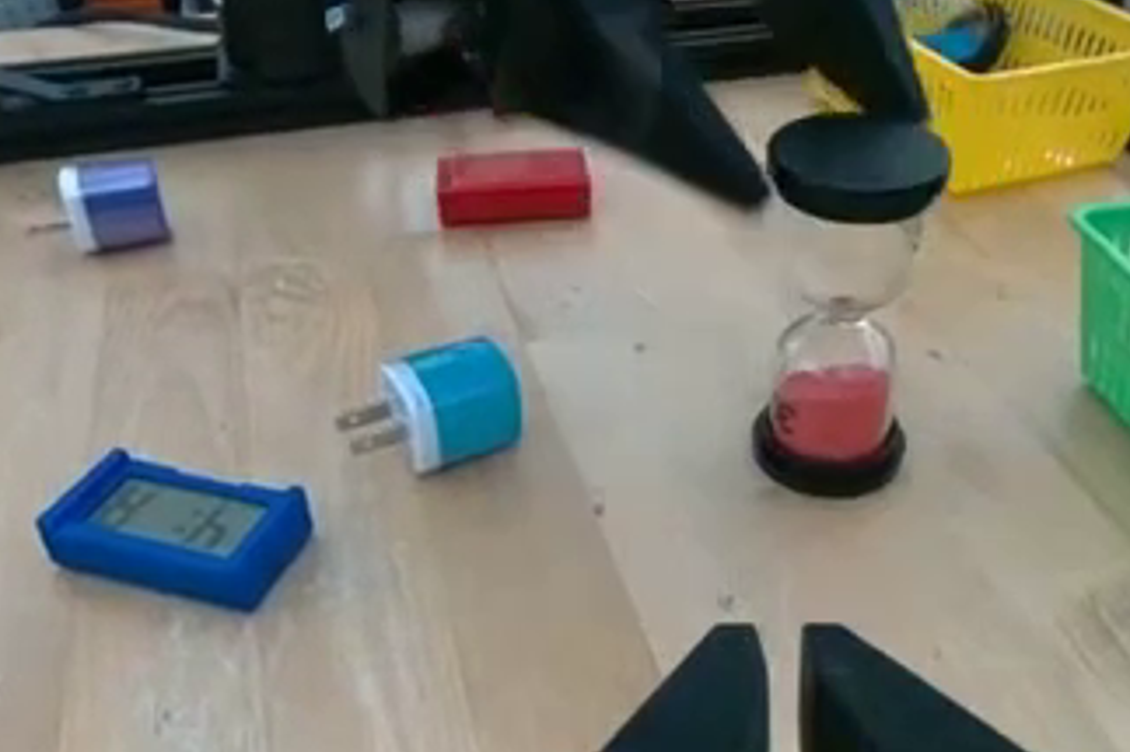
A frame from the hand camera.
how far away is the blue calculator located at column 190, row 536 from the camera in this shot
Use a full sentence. The range from the camera to the blue calculator located at column 190, row 536 is 29.9 centimeters.
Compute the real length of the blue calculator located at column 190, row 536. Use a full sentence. The estimated length of the blue calculator located at column 190, row 536 is 6.5 centimeters.
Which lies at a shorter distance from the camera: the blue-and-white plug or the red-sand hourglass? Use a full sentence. Between the blue-and-white plug and the red-sand hourglass, the one more in the foreground is the red-sand hourglass.
